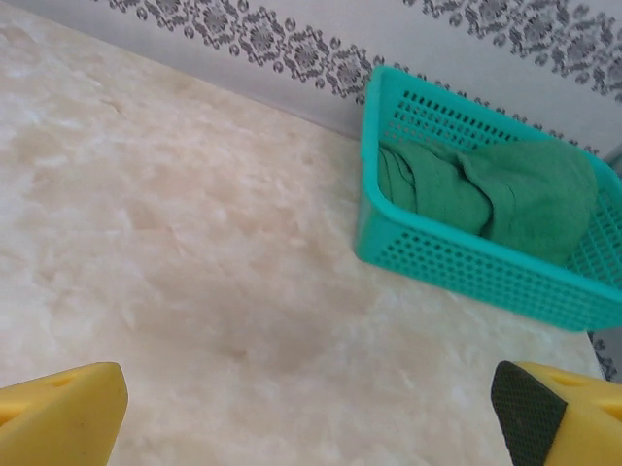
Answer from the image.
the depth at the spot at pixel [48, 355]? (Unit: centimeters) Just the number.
25.0
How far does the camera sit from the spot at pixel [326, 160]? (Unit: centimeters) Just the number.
48.3
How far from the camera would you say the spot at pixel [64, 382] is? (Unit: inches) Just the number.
3.1
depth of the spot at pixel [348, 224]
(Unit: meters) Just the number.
0.424
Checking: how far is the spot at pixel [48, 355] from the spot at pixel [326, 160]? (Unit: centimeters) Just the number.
35.0
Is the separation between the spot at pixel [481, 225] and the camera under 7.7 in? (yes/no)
no
